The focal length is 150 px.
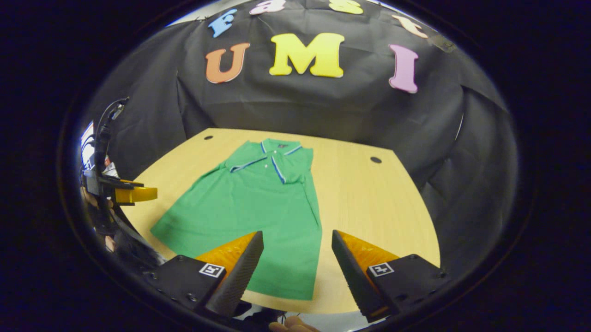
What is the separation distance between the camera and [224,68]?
22.29 inches

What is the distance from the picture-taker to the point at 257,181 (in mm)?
424

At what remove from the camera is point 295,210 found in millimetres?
340

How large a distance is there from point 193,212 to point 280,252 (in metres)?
0.24

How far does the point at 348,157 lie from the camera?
0.58 m

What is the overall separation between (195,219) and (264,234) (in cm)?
17.4

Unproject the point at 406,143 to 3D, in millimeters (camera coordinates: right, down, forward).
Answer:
(586, -160, 620)

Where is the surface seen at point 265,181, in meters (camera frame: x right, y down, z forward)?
(-0.088, 0.039, 0.425)

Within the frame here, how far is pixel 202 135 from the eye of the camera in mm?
729

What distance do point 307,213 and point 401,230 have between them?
0.25 m

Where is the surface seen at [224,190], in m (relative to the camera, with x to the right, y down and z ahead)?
(-0.198, 0.065, 0.376)

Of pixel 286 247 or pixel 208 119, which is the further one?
pixel 208 119

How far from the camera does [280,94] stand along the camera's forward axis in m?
0.64

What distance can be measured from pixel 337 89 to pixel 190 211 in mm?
748

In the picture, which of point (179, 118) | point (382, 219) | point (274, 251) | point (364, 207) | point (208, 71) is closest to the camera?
point (274, 251)

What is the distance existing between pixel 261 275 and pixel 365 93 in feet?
2.60

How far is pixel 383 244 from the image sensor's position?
24.9 centimetres

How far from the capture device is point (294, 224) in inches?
12.05

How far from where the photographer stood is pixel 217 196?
355 millimetres

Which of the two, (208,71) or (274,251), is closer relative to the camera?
(274,251)

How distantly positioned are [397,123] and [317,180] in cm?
54.0

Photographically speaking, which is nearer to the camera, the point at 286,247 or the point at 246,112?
the point at 286,247

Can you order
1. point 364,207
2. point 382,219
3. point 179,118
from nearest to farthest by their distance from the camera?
point 382,219 < point 364,207 < point 179,118
